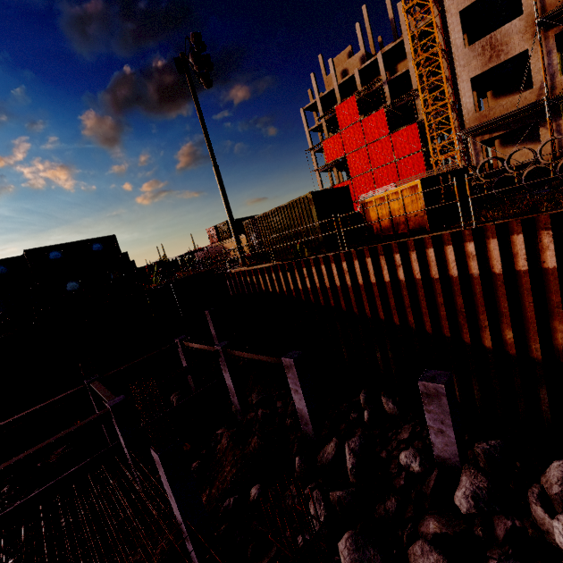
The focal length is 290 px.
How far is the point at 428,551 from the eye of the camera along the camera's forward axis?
612 cm

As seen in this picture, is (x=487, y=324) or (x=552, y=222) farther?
(x=487, y=324)

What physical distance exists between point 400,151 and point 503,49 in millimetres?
26864

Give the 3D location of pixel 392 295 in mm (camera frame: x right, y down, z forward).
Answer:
(3726, 454, 9565)

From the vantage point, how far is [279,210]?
13.8 meters

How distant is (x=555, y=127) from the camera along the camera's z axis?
16.6 metres

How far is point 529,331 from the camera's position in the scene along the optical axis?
24.0 ft

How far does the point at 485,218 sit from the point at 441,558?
338 inches

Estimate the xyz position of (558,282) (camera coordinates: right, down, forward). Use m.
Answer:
(6.41, 0.02, 6.62)

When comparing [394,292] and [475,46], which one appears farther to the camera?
[475,46]

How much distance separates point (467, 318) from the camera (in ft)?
26.9

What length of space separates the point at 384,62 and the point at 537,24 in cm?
3782

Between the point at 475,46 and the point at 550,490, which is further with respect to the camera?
the point at 475,46

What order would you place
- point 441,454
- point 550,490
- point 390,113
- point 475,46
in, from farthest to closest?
point 390,113 → point 475,46 → point 441,454 → point 550,490

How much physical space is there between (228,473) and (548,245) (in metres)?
13.0

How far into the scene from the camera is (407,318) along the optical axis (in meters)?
9.55

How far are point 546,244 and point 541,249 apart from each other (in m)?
0.18

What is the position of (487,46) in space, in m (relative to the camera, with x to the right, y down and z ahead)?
(12.69, -14.50, 17.56)

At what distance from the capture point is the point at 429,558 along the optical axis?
6011 mm

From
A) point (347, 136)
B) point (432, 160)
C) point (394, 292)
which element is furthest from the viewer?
point (347, 136)

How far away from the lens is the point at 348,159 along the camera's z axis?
49.1m

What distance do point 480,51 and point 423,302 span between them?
1924 cm

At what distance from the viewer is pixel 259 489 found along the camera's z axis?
978cm
